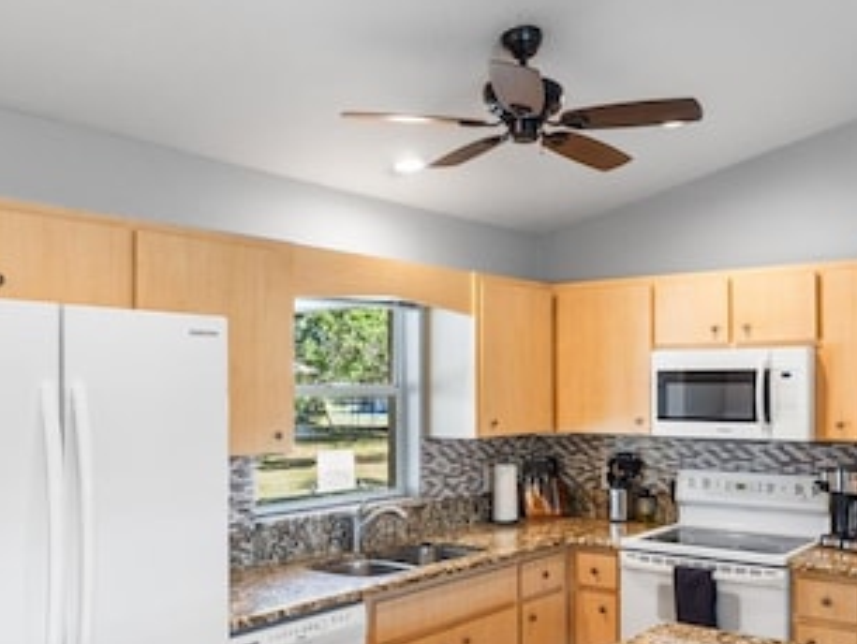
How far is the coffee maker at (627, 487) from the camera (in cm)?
476.2
